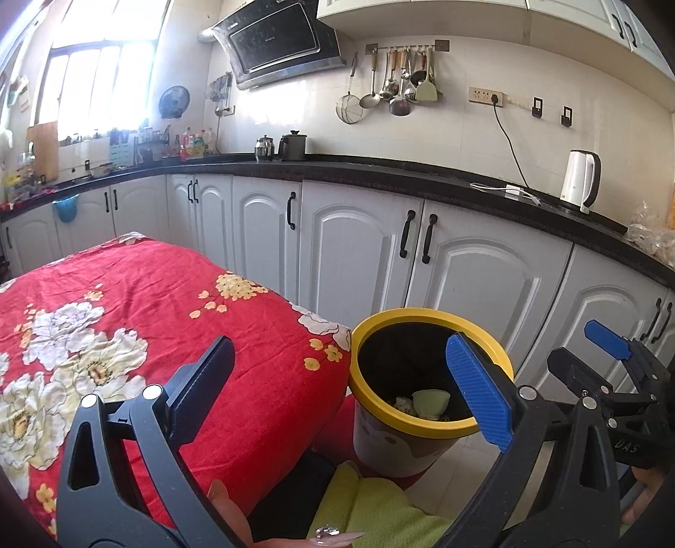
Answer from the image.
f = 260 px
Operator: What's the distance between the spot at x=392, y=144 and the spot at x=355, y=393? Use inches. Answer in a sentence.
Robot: A string stretched from the spot at x=392, y=144 to the spot at x=355, y=393 would measure 44.9 in.
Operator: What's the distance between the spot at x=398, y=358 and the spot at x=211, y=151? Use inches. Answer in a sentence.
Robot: A string stretched from the spot at x=398, y=358 to the spot at x=211, y=151 would measure 80.5 in.
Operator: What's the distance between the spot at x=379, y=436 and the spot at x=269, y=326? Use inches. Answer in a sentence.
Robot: A string stretched from the spot at x=379, y=436 to the spot at x=269, y=326 would measure 9.2 in.
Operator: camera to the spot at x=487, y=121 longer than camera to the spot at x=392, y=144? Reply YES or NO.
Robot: NO
